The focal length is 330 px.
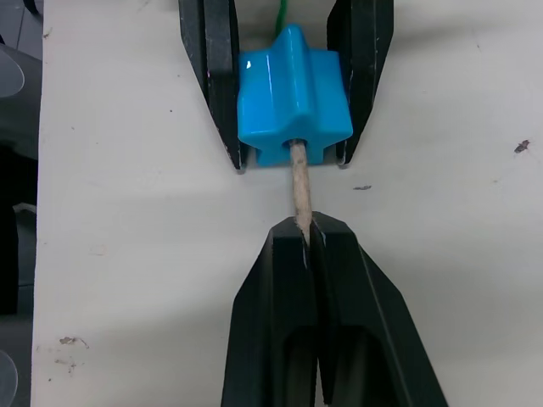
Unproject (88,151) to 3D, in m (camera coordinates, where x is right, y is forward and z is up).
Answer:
(-0.061, 0.110, 0.017)

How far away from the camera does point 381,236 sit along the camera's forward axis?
0.103m

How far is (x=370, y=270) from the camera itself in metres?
0.070

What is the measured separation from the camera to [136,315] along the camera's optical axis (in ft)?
0.304

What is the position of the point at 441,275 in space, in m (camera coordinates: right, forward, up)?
(0.052, 0.099, -0.023)

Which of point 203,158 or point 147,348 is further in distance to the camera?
point 203,158

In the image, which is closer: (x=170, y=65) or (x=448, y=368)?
(x=448, y=368)

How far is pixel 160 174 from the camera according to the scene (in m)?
0.108

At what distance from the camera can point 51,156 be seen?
0.109m

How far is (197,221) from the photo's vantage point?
0.338 ft

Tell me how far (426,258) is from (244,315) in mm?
64

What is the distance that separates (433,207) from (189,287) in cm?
8.0

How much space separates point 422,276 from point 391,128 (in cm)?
5.2

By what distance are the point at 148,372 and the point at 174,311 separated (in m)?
0.017

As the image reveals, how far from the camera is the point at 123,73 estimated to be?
0.123 metres

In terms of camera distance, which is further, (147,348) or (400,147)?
(400,147)

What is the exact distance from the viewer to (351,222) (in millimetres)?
104

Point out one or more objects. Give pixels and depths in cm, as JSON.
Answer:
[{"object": "blue block", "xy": [293, 83], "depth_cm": 9.2}]
